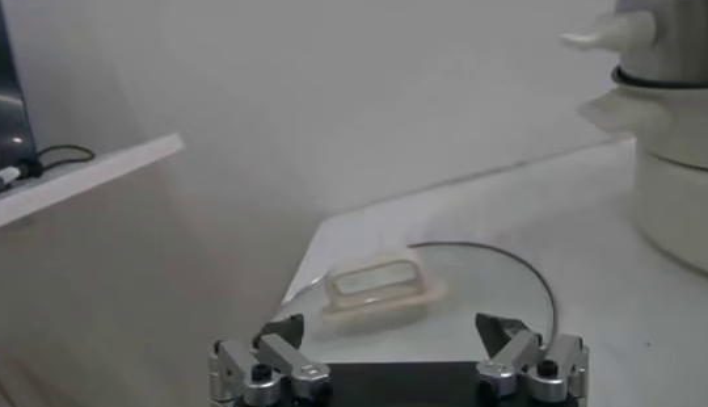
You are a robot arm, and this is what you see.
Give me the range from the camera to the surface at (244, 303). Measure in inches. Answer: Approximately 31.4 inches
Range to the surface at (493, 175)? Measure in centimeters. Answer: Approximately 65.3 centimeters
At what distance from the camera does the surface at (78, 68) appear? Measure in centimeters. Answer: Approximately 67.9 centimeters
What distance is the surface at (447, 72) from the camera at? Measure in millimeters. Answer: Approximately 622 millimeters
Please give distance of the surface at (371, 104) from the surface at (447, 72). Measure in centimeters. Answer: Approximately 11.9 centimeters
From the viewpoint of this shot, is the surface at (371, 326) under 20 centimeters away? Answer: No
